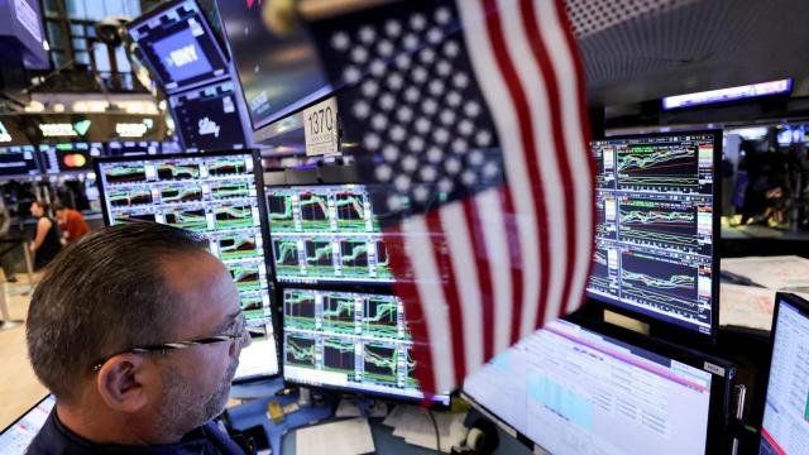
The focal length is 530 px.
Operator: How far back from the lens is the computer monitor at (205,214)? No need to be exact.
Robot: 87 centimeters
